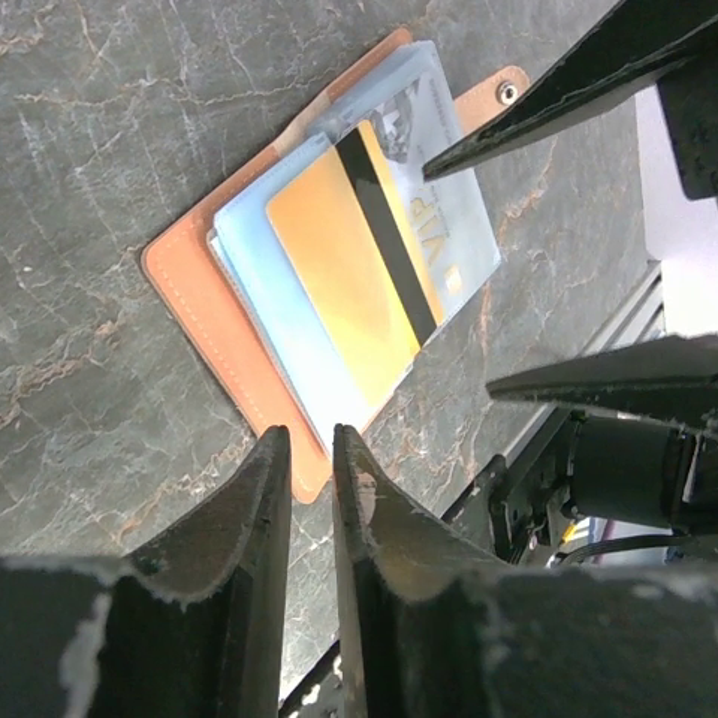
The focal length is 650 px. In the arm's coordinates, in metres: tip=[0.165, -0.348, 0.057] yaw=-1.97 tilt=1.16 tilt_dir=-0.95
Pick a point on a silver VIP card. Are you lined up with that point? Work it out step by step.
Silver VIP card: at (464, 247)
Where the gripper would land if it went straight down: (176, 430)
Offset right in the image ≈ 0.122 m
Offset up in the image ≈ 0.066 m
Image right, in the arm's axes = (cos(yaw), sin(yaw)) = (cos(-1.97), sin(-1.97)) = (-0.389, -0.921)
Image up, in the arm's axes = (-sin(yaw), cos(yaw)) = (0.921, -0.389)
Move = offset right × image right + offset up × image up = 0.122 × (-0.389, -0.921) + 0.066 × (0.921, -0.389) = (0.013, -0.138) m
Target = tip + move = (0.165, -0.348) + (0.013, -0.138) = (0.178, -0.486) m
Length of the move = √(0.013² + (-0.138)²) = 0.139 m
Lined up (within 0.02 m)? 0.139 ≥ 0.02, so no
